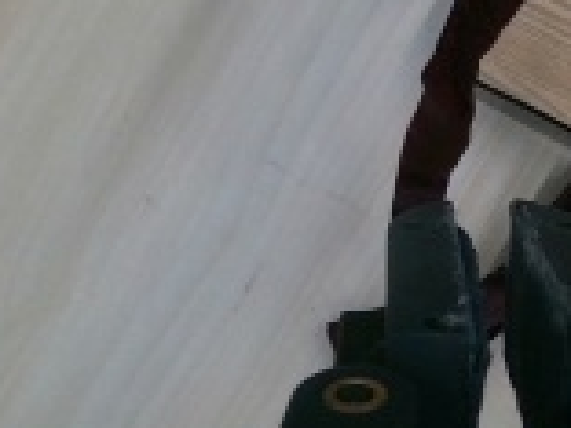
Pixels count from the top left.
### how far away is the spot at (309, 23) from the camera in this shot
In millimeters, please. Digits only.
312

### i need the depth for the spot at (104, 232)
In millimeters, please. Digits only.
328

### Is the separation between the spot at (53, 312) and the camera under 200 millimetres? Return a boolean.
False

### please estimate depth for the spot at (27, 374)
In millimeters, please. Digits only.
333

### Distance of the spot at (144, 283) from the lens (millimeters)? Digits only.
323

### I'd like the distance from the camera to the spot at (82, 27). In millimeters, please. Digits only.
335

